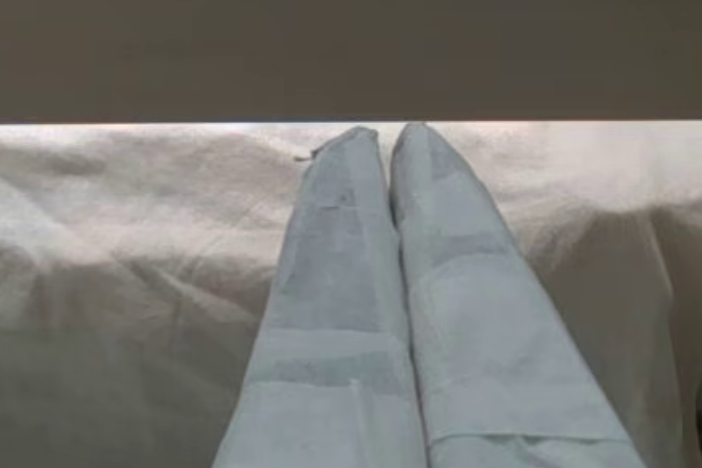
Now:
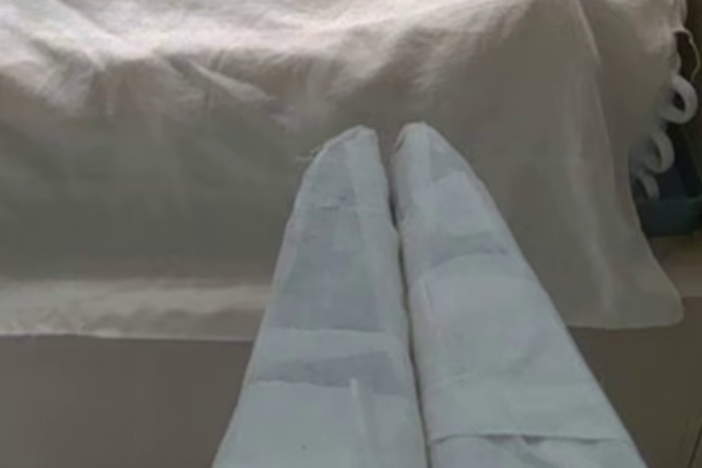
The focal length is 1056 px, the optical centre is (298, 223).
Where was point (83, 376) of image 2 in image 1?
out of view
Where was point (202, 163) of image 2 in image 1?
[168, 390]
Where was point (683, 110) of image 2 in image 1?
out of view
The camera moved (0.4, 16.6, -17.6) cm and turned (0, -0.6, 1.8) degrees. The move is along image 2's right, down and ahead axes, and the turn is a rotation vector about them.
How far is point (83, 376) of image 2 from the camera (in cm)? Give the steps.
Match in image 1: out of view, so can't triangulate
Depth by eye: about 96.5 cm
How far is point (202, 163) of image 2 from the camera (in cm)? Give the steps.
Match in image 1: (168, 390)
Lens distortion: small
Corrected for the turn = (168, 390) rotated by (0, 0.6, -1.8) degrees = (185, 394)
Disparity in y = 394 - 163 = 231 px
Pixels from centre = 394 - 223 = 171 px
Depth = (focal length * move down - pixels from centre * move ahead) / disparity = (1056 * 16.6 - 171 * (-17.6)) / 231 = (17529.6 - (-3009.6)) / 231 = 20539.2 / 231 = 88.9 cm
